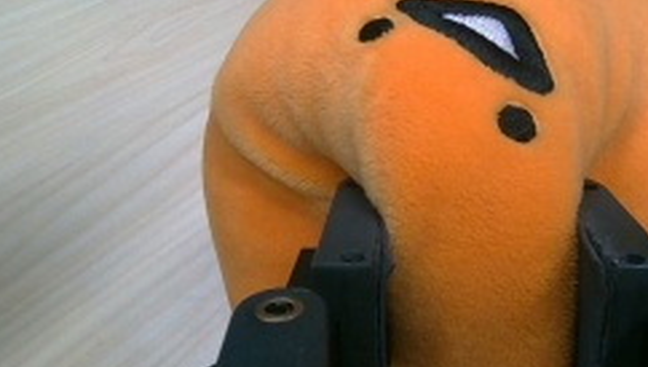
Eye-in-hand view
> how far between the orange plush toy @ (480, 121) and point (619, 282)
Measure in mm.
28mm
